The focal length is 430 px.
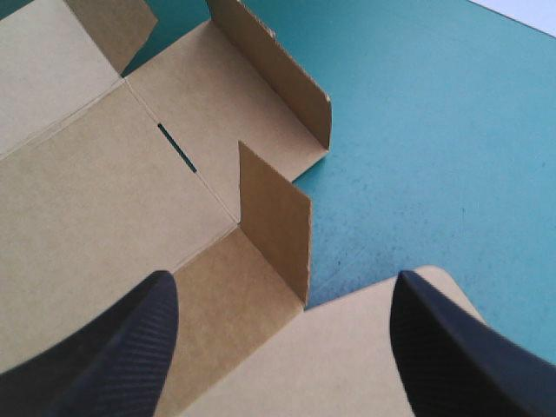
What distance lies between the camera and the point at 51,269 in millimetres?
350

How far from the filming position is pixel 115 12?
0.420m

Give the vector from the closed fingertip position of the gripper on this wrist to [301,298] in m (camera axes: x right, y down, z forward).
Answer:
(0.016, 0.046, 0.181)

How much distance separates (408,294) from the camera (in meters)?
0.106

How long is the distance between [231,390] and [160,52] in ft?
1.024

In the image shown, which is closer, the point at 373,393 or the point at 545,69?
the point at 373,393

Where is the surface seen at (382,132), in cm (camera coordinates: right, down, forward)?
(9.8, -5.2, 39.7)

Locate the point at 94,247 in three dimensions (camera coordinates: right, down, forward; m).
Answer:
(-0.151, 0.049, 0.356)

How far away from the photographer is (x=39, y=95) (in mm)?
404

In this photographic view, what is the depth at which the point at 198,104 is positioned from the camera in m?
0.402

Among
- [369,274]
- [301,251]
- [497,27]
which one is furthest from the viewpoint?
[497,27]

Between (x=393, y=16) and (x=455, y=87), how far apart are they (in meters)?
0.098

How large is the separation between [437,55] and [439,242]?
0.189 metres

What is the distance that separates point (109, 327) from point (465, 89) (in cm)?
40.8

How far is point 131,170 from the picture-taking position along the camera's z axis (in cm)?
38.0

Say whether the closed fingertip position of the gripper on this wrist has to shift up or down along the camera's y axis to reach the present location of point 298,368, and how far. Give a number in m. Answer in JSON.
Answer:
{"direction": "down", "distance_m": 0.090}

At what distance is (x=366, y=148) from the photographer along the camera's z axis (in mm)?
391

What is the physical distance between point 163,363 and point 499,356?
7.7cm

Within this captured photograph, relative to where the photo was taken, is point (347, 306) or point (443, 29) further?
point (443, 29)

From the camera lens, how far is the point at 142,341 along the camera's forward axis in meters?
0.095

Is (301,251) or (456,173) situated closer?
(301,251)

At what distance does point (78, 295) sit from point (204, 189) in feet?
0.426

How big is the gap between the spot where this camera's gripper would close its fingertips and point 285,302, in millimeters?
190

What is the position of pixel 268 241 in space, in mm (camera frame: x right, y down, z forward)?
(-6, 40, 320)

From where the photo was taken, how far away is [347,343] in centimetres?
29.8

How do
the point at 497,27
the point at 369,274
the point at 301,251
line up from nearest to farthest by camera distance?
the point at 301,251 < the point at 369,274 < the point at 497,27

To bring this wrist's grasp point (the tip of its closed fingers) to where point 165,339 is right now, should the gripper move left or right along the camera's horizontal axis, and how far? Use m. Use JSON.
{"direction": "left", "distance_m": 0.030}
